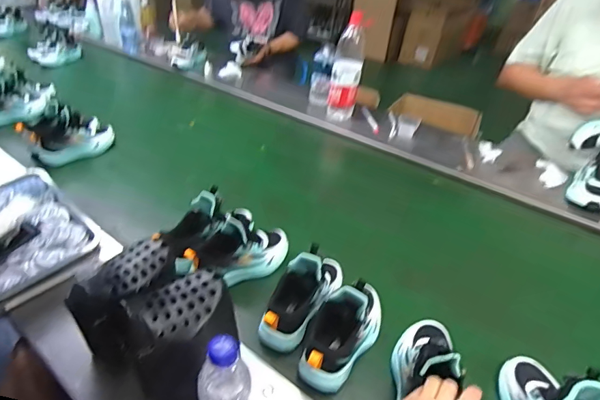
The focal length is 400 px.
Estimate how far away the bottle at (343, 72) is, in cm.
125.3
